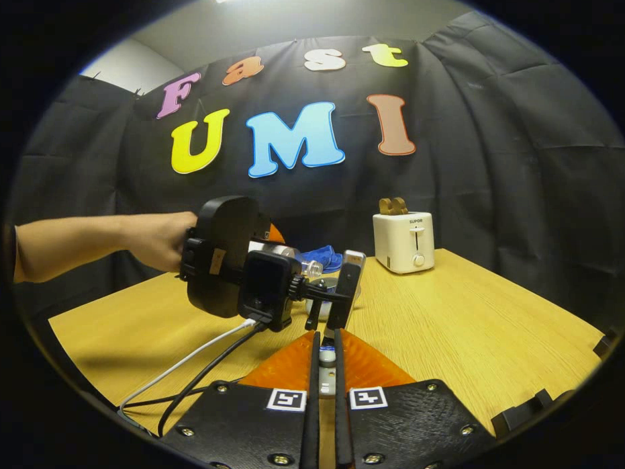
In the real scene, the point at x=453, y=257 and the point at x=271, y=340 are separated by 0.565 m, point to point.
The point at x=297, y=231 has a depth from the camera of 0.732 m.
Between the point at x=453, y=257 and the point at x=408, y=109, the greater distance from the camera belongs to the point at x=408, y=109.
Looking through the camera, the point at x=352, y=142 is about 0.677 m away.
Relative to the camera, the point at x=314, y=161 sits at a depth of 0.694 m.
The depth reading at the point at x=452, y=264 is 0.493 m.
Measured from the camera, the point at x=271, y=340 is 0.282 m away.
